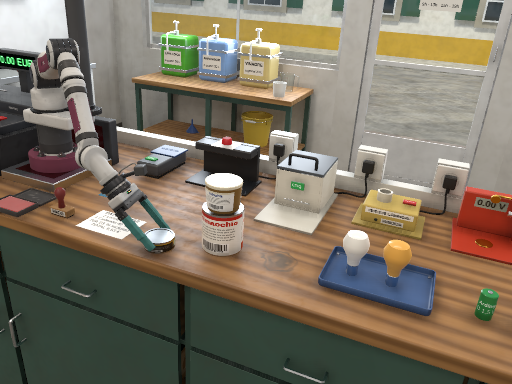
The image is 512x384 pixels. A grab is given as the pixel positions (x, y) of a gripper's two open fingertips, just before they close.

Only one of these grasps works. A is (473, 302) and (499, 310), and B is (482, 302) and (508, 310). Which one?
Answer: A

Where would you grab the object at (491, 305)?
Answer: [[472, 299], [501, 310]]

